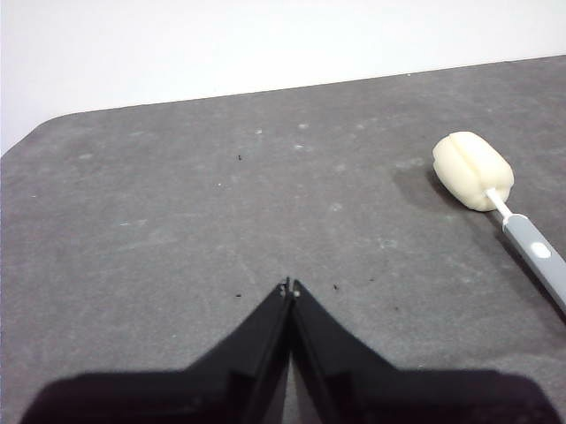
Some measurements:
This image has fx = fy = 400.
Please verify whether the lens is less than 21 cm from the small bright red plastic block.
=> No small bright red plastic block in view.
how far between the spot at (386,381) and the spot at (349,119)
No need to be exact.
=> 55 cm.
Where in the image can you see the grey handle?
=> (539,261)
